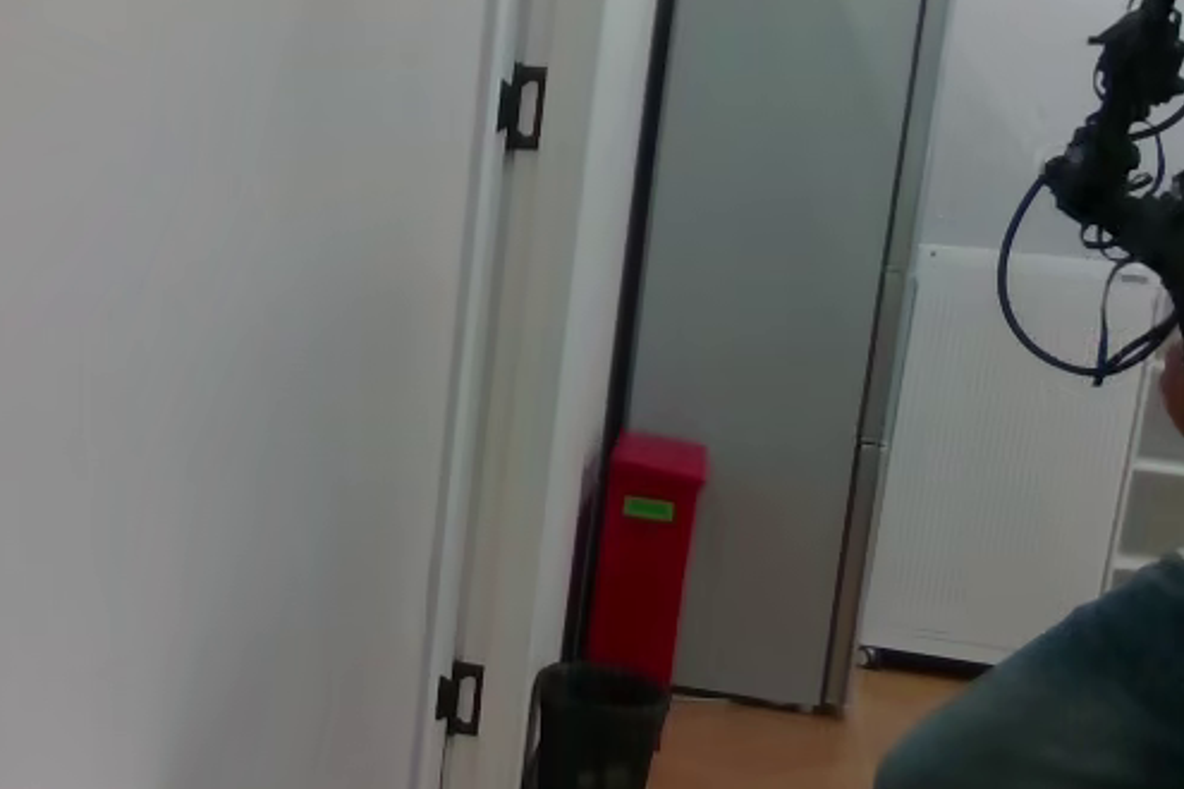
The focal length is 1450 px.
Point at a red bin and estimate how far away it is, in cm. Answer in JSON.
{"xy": [647, 551], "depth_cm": 291.5}
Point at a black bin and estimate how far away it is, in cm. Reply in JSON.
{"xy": [596, 751], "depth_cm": 253.0}
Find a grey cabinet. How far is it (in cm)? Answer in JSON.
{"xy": [792, 300], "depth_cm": 321.4}
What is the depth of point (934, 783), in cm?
123.9
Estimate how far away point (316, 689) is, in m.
1.096
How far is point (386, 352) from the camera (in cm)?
118.0
